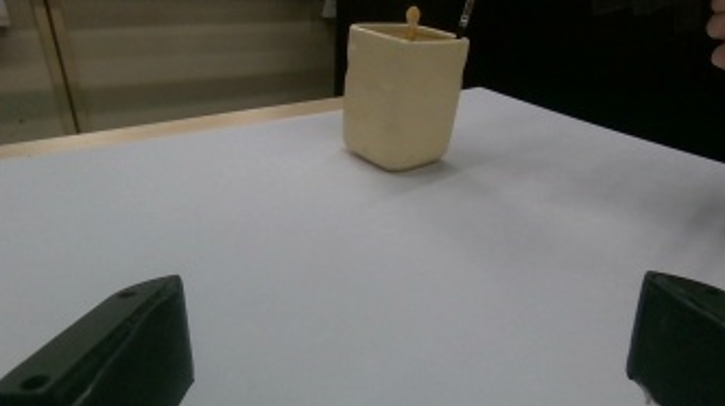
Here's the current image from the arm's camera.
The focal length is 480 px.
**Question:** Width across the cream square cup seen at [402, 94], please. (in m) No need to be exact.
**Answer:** 0.10 meters

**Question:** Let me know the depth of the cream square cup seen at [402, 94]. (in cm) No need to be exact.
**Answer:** 38 centimeters

